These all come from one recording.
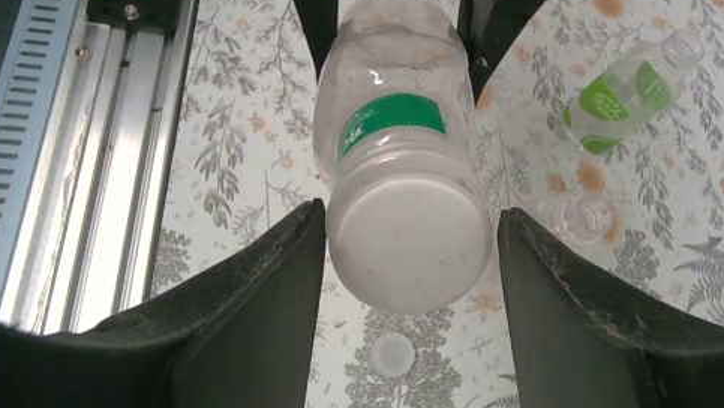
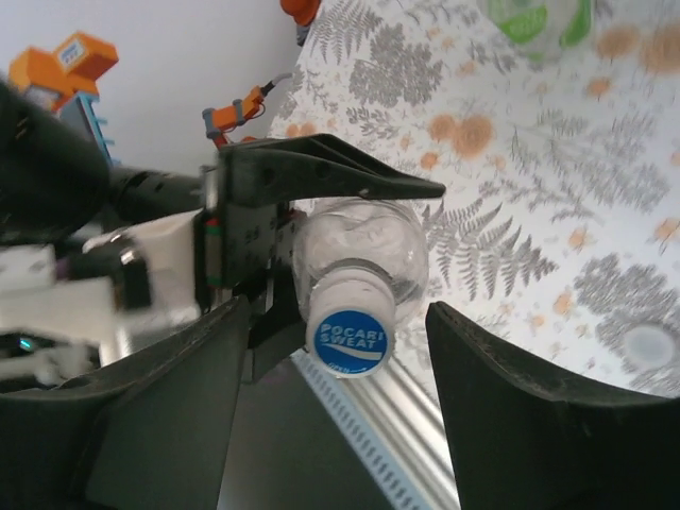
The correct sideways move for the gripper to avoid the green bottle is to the left.
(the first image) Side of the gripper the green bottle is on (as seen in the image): right
